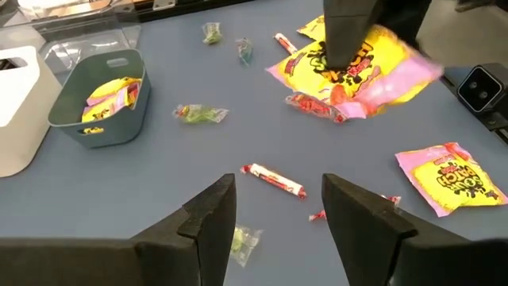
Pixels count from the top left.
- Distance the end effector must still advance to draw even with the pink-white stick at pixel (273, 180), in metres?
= 0.161
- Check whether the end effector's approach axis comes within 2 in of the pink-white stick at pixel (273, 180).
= no
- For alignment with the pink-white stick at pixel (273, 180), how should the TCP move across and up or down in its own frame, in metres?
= right 0.009; down 0.080
